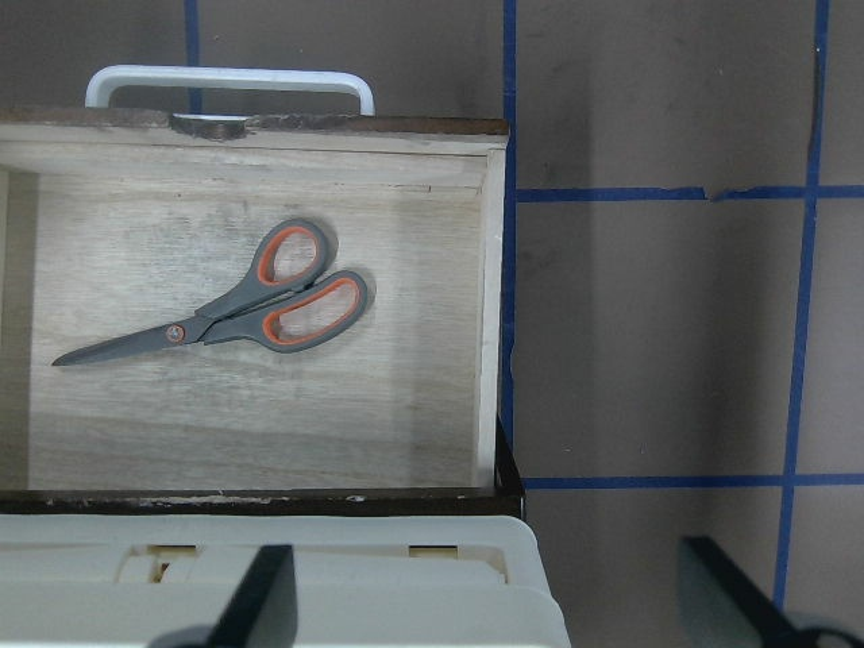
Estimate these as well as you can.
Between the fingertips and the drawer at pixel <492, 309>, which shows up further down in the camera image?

the fingertips

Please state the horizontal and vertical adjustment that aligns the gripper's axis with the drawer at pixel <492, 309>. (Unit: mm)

18 to the right, 48 up

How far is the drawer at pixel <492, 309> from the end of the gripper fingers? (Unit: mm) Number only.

196

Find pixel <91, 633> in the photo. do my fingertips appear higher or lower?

higher

